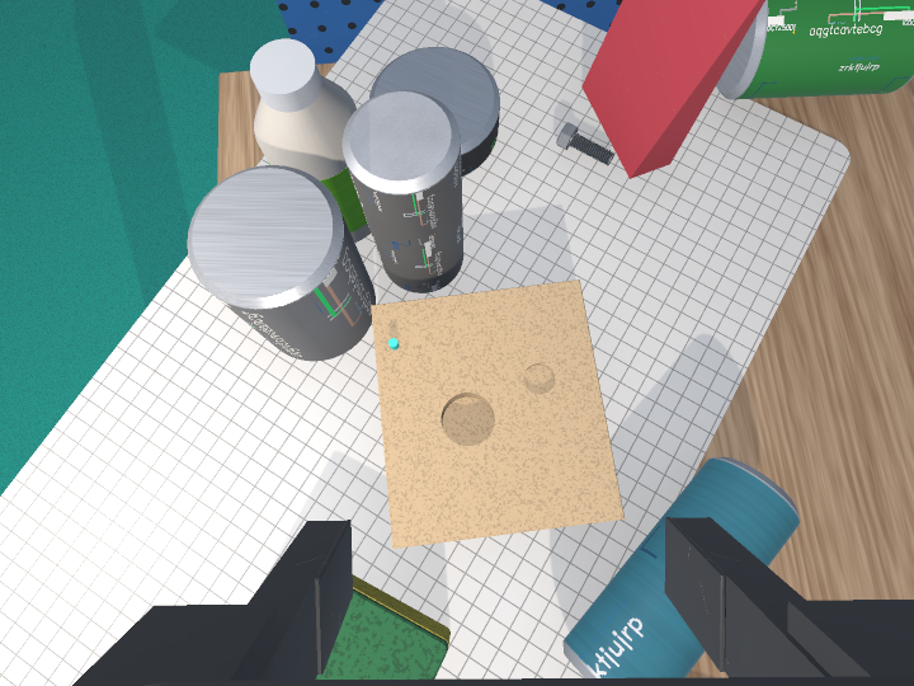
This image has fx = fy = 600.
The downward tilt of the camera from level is 75 deg.
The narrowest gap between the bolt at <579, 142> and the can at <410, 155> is 4 inches.
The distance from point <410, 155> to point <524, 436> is 6 inches.
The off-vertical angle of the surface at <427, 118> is 90 deg.
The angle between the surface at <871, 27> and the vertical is 53 deg.
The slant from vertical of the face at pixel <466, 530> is 90 deg.
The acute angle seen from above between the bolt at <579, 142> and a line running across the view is 32 deg.
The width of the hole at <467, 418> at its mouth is 1 inch.
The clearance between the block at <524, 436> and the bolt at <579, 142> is 4 inches.
